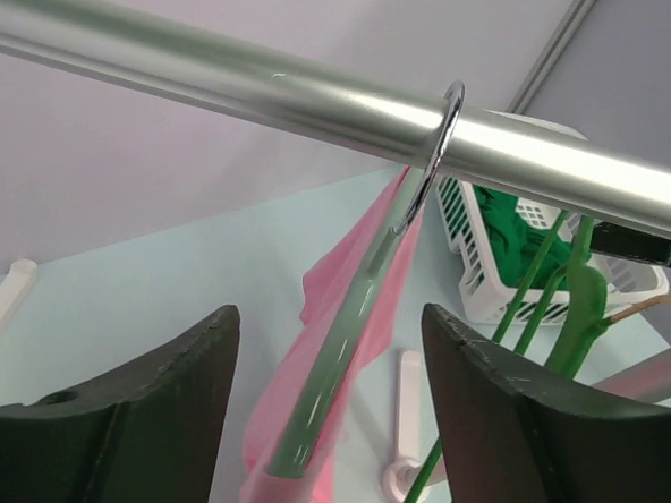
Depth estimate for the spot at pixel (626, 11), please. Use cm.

77.1 centimeters

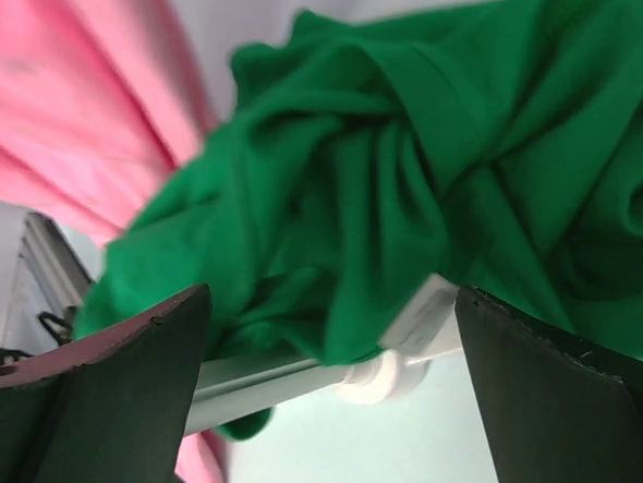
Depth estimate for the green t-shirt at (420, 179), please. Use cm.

14.8 centimeters

